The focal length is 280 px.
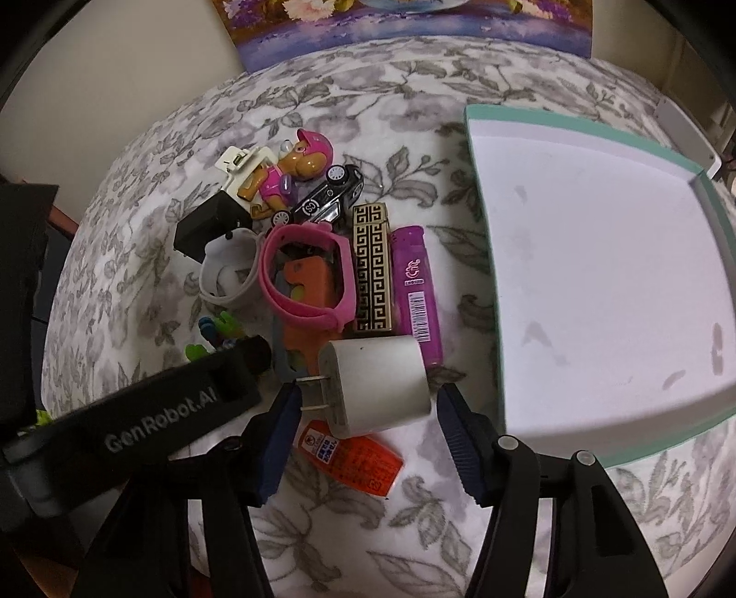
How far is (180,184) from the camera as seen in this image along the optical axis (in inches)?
10.10

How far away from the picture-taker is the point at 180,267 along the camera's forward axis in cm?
21.1

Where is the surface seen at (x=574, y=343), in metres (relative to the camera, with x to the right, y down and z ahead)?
(0.114, 0.015, 0.124)

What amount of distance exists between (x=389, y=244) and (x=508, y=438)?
0.118m

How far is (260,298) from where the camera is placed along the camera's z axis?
0.180 m

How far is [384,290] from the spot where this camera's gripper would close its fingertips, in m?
0.053

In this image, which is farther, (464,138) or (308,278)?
(464,138)

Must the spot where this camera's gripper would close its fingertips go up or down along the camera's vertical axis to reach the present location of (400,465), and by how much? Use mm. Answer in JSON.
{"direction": "down", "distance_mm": 33}

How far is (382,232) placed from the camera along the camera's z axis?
0.155 m

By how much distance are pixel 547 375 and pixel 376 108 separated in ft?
0.831

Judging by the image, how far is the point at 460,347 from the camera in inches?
5.62

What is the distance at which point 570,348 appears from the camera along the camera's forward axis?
12.4 centimetres

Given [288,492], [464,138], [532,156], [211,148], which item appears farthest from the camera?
[211,148]

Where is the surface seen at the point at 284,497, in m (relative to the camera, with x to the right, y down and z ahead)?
(-0.049, 0.107, 0.138)

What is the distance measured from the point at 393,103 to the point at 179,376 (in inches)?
10.40

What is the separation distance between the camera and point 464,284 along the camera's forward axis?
15.1cm

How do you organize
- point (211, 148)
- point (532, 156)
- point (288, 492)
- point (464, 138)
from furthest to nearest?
point (211, 148) → point (464, 138) → point (532, 156) → point (288, 492)

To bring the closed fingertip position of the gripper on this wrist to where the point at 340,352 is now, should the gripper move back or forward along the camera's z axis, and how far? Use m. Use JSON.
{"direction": "back", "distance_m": 0.018}

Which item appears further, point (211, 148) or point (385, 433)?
point (211, 148)

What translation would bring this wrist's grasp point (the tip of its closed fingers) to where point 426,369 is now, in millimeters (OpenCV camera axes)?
(30, -9, 14)

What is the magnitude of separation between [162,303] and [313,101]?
0.836ft

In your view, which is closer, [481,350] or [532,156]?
[481,350]

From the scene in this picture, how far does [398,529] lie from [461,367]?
0.316 ft

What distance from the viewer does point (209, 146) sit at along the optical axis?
246mm

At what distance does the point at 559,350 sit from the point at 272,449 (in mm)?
143

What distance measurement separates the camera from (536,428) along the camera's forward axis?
119 millimetres

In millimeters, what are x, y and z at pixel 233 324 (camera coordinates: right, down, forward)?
(-75, 5, 147)
